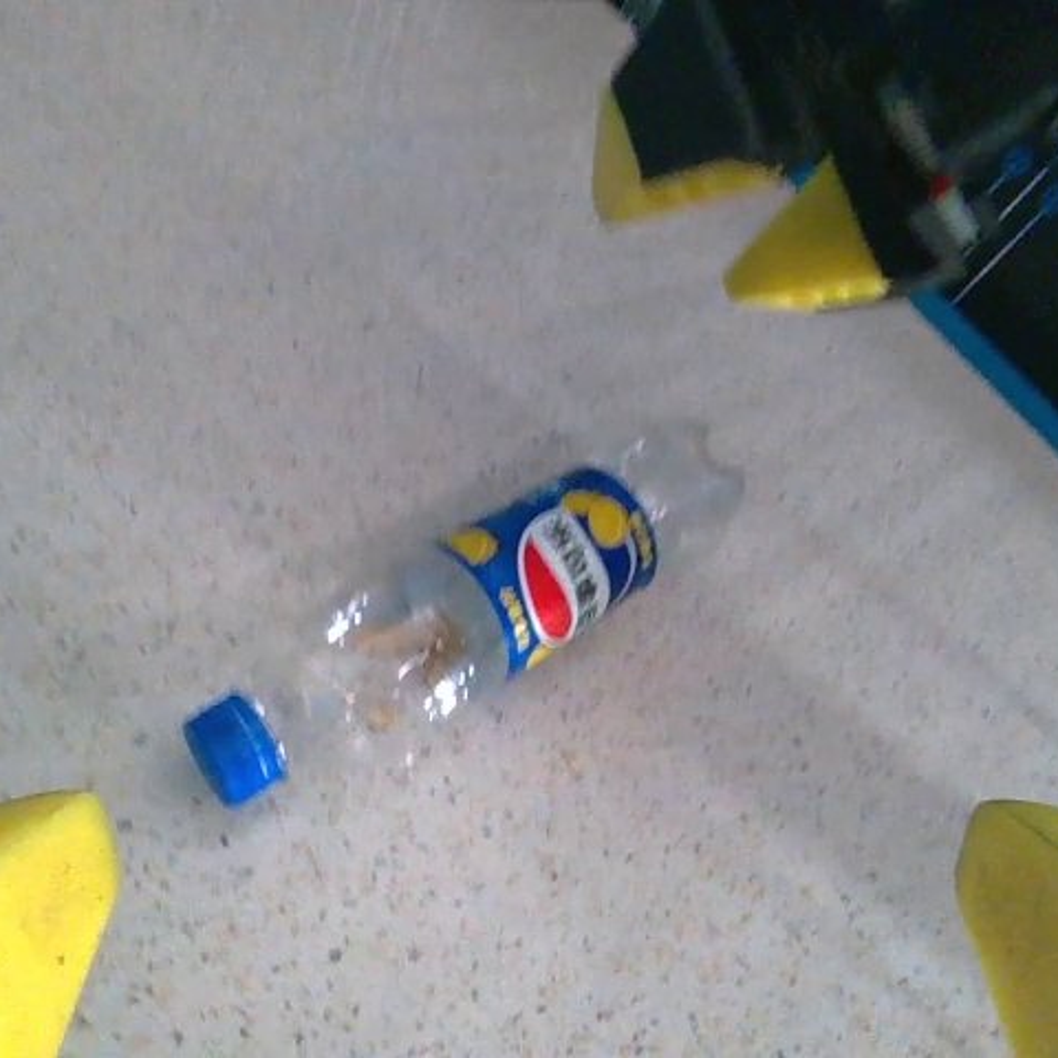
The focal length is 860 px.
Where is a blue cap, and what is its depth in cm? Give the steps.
Location: (230, 739)
Opposite edges: (213, 704), (257, 792)
Size in pixels = √((257 - 213)² + (792 - 704)²) = 98 px
Real size ≈ 2.9 cm
Depth = focal length · real size / size in pixels = 860 · 2.9 / 98 = 25.4 cm
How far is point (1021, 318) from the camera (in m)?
0.608
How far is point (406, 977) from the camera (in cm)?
25.9
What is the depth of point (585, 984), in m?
0.275
